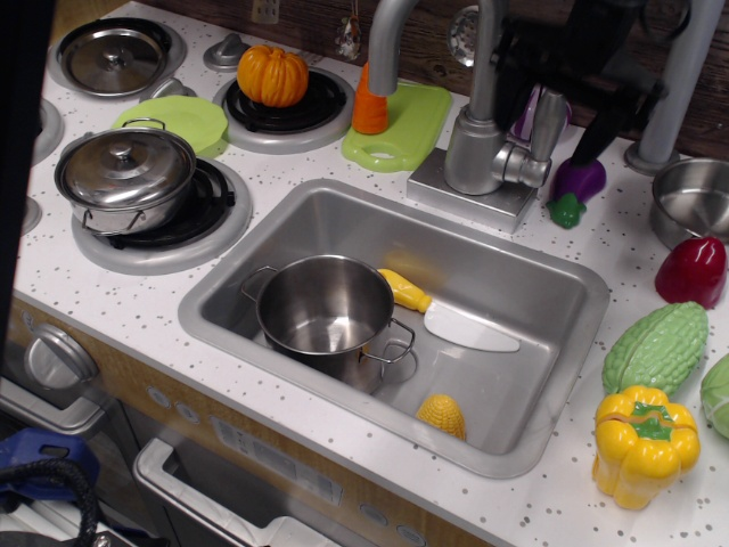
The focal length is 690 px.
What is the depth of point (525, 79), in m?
0.417
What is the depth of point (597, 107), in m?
0.409
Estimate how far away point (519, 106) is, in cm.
45.4
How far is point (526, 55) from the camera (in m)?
0.414
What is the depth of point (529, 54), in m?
0.416
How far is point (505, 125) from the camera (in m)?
0.446
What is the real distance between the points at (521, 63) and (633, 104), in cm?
6.9
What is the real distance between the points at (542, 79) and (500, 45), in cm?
3.4
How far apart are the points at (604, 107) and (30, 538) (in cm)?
36.0
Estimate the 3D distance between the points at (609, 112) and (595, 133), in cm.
1.7
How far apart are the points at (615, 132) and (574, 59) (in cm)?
4.9
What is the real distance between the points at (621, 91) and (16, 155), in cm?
34.7
